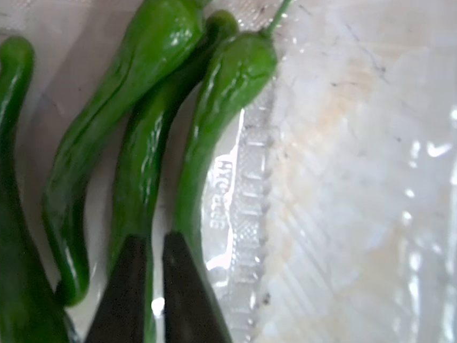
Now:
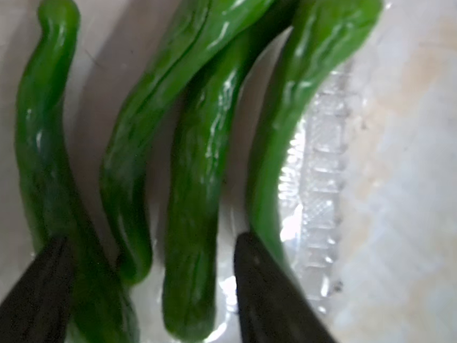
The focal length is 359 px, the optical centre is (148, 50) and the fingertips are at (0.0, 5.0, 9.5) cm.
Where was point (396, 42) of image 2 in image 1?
[311, 82]
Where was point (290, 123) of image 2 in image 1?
[199, 157]
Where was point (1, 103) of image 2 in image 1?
out of view
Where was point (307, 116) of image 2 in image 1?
[235, 146]
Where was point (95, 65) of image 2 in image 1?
[45, 101]
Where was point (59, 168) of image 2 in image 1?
[8, 193]
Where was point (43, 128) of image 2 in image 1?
out of view
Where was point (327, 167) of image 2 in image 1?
[253, 192]
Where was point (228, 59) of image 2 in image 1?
[158, 98]
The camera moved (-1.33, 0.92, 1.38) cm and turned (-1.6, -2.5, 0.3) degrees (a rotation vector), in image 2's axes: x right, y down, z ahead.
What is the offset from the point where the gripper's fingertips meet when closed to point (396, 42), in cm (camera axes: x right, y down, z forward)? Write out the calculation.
In image 1: (311, 82)
Lens distortion: small
Without the rotation = (311, 82) rotated by (1.6, 2.5, -0.3) degrees = (330, 72)
Shift in x = 330 - 396 = -66 px
Pixels from centre = 330 - 148 = 182 px
Depth = (focal length * move right - pixels from centre * move ahead) / shift = (359 * (-1.33) - 182 * 1.38) / (-66) = (-477.47 - 251.16) / (-66) = -728.63 / (-66) = 11.0 cm
Right of the camera = (x - centre x) * depth / focal length = (396 - 148) * 11.0 / 359 = 7.6 cm
Down from the camera = (y - centre y) * depth / focal length = (42 - 50) * 11.0 / 359 = -0.2 cm
From the fingertips = (right, down, depth) - fingertips = (7.6, -0.2, 11.0) - (0.0, 5.0, 9.5) = (7.6, -5.2, 1.5) cm
Would the fingertips close on that exact spot? no
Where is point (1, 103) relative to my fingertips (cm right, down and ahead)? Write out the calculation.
In image 1: out of view, so can't triangulate
Depth by eye ~ 11.1 cm
Right of the camera = (x - centre x) * depth / focal length = (1 - 148) * 11.1 / 359 = -4.5 cm
Down from the camera = (y - centre y) * depth / focal length = (103 - 50) * 11.1 / 359 = 1.6 cm
From the fingertips = (right, down, depth) - fingertips = (-4.5, 1.6, 11.1) - (0.0, 5.0, 9.5) = (-4.5, -3.4, 1.6) cm
Would the fingertips close on that exact spot? no
